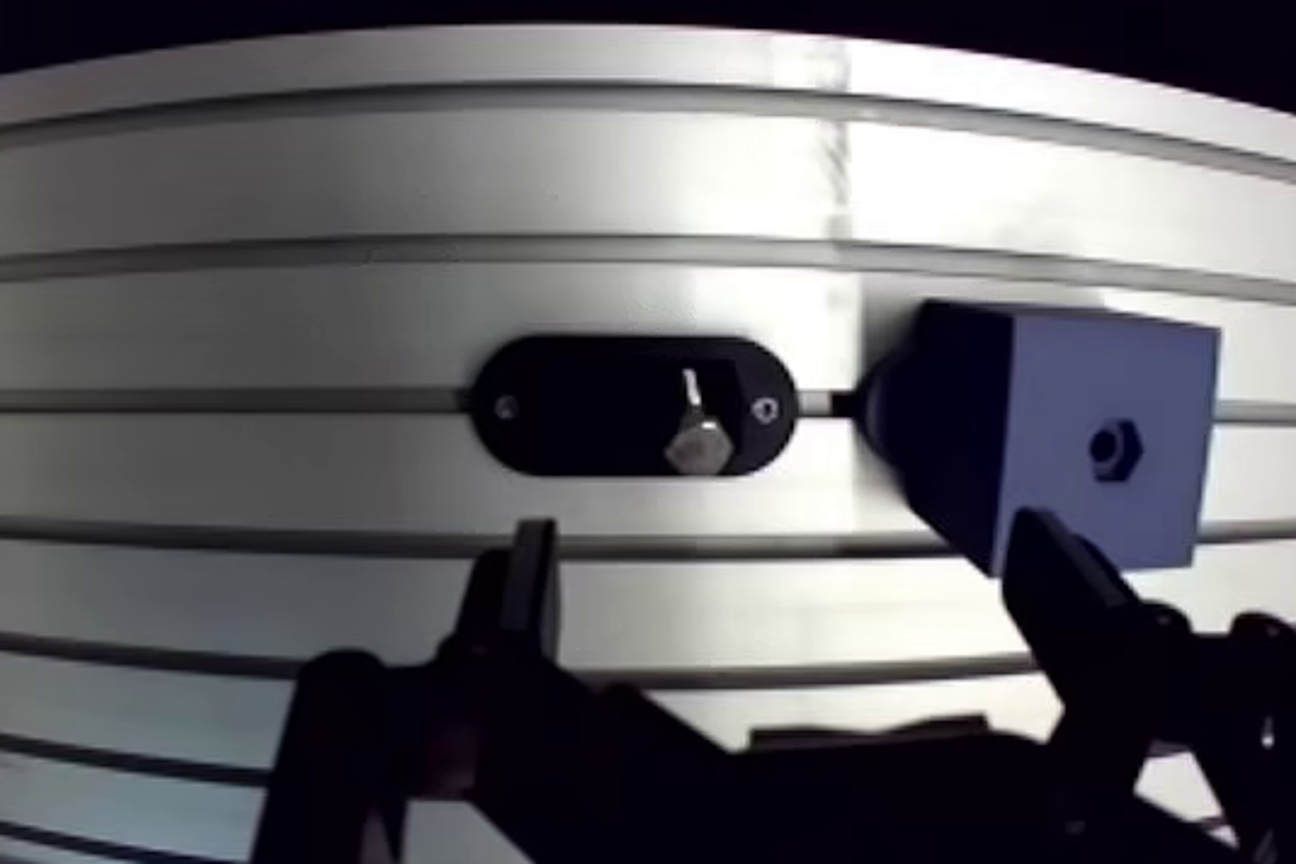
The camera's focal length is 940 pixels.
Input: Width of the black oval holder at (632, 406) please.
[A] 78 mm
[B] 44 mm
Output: B
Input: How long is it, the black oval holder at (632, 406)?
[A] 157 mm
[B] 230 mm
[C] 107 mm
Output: C
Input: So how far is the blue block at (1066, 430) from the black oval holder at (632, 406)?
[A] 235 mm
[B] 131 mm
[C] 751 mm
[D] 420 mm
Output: B
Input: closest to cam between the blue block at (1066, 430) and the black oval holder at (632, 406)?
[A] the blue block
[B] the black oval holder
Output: A
